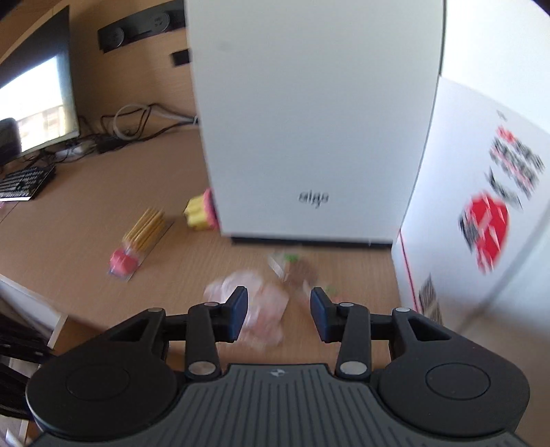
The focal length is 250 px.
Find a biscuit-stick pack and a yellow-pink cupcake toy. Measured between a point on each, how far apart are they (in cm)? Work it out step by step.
Biscuit-stick pack: pixel (143, 234), depth ≈ 30.0 cm
Yellow-pink cupcake toy: pixel (201, 211), depth ≈ 31.1 cm
Difference across the image ≈ 8.5 cm
Depth difference = 31.1 - 30.0 = 1.1 cm
Distance = √(difference across the image² + depth difference²) = √(8.5² + 1.1²) = 8.6 cm
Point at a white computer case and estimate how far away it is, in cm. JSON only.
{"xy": [309, 120], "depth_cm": 20.6}
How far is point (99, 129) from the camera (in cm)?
64.0
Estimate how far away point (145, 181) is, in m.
0.461
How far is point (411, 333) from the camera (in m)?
0.069
